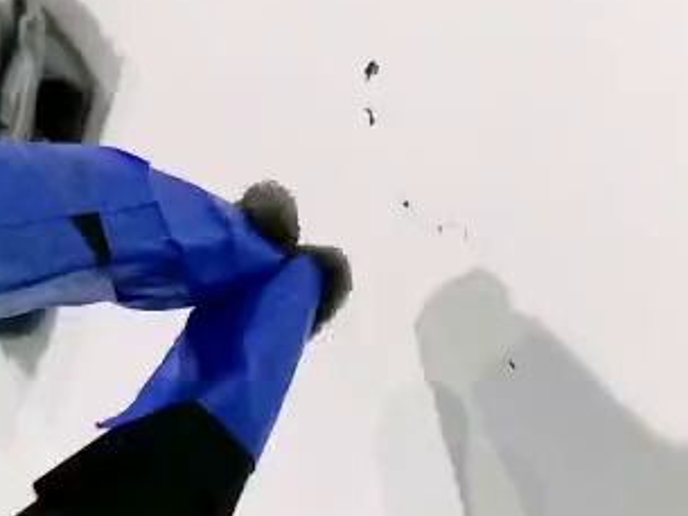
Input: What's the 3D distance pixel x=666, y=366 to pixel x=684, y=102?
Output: Roughly 3.3 centimetres in a straight line.
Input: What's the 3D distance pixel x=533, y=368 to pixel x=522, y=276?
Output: Roughly 1.3 centimetres in a straight line.
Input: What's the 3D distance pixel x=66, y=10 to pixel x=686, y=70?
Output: Roughly 23.3 centimetres in a straight line.
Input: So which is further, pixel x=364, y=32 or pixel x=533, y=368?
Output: I think pixel x=364, y=32.
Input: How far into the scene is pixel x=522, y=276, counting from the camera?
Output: 14.6 centimetres or so.
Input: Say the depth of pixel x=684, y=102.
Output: Maybe 12.6 centimetres.
